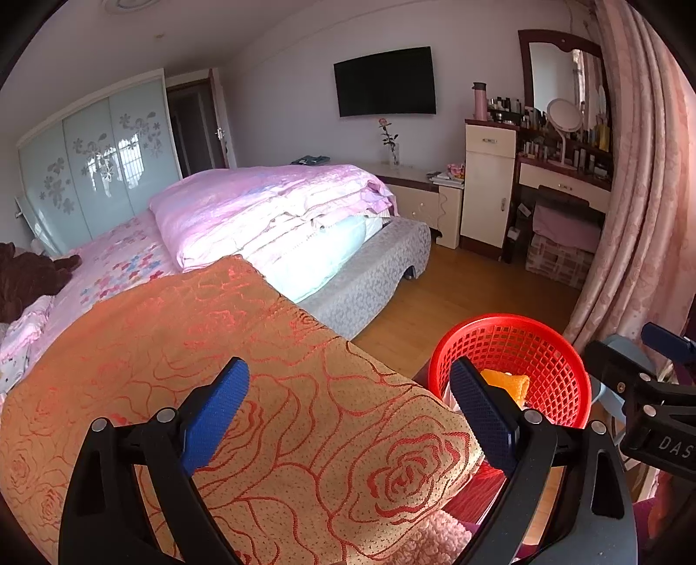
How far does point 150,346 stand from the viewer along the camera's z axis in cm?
25.7

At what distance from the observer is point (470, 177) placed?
1.277 meters

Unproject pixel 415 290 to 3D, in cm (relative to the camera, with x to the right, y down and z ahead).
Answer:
(32.5, 0.8, 127.1)

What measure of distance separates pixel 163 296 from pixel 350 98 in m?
2.226

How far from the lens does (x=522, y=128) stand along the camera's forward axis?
1029 millimetres

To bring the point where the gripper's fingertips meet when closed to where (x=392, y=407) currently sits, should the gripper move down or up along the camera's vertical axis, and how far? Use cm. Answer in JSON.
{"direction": "down", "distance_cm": 5.6}

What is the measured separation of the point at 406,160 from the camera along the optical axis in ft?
6.220

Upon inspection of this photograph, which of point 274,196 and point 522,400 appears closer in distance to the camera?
point 522,400

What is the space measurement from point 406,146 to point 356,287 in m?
1.475

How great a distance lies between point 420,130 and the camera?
167.9cm

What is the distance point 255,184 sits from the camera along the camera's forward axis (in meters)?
0.990

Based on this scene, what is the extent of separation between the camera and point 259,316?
29.3cm

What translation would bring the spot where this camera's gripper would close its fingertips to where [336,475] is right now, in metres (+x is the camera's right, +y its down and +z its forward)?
(-0.007, 0.090, 0.018)

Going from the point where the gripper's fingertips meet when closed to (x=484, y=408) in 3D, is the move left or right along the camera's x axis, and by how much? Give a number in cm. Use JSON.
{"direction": "right", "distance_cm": 4.7}

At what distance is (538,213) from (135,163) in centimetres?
409.7

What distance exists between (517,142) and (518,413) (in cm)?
145.7

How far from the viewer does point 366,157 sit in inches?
85.20

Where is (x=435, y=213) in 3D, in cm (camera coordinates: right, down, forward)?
(54.3, -46.9, 155.4)

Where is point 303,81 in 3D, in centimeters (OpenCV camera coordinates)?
(-45.0, -209.9, 208.9)

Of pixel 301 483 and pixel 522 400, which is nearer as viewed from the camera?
pixel 301 483

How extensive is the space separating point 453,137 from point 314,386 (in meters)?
1.903

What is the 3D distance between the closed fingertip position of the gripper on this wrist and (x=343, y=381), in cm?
9.5

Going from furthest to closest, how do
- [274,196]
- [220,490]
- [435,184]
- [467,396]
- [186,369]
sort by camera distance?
[435,184], [274,196], [186,369], [220,490], [467,396]

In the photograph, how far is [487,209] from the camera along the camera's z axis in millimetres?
1318

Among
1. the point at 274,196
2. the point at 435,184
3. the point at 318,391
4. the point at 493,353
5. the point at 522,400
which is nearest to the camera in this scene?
the point at 318,391

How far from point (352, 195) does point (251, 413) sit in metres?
0.918

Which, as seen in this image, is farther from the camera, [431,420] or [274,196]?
[274,196]
